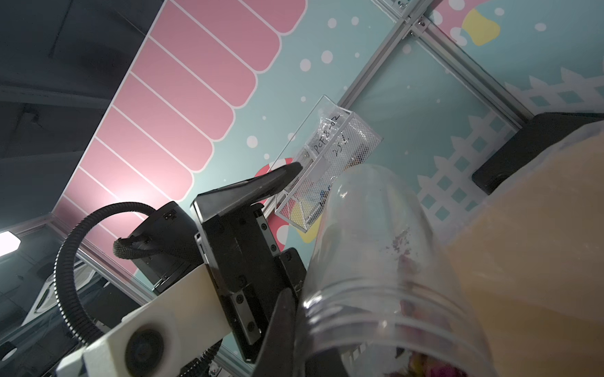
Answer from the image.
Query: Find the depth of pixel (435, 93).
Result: 56.1 centimetres.
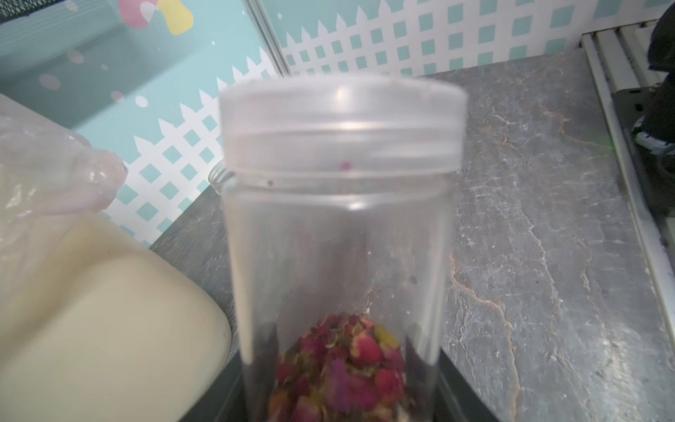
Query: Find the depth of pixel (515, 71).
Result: 44.0 centimetres.
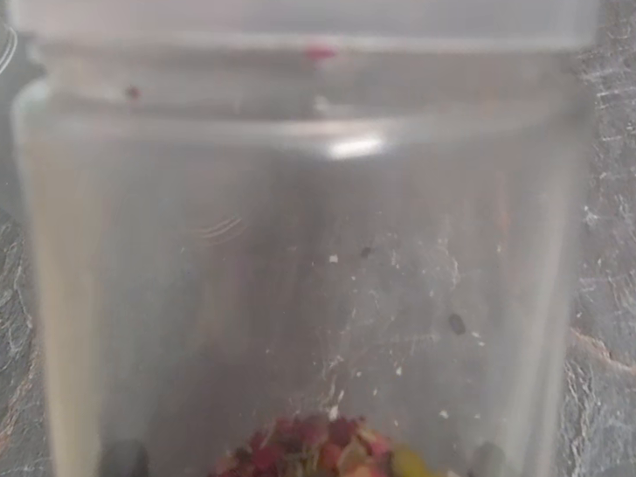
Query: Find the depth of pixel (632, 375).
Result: 21.5 centimetres.
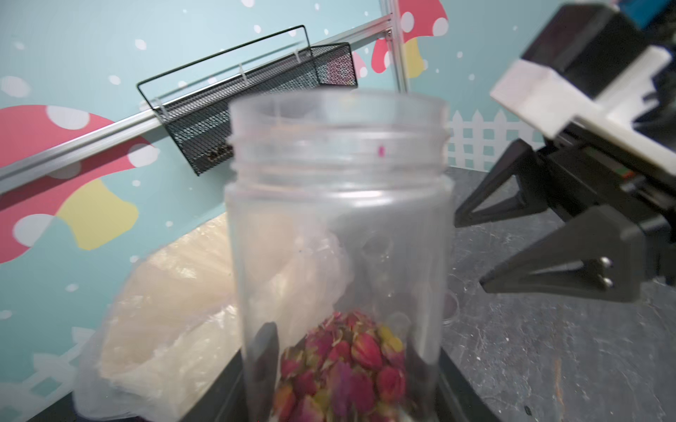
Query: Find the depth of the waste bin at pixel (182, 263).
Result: 33.8 centimetres.
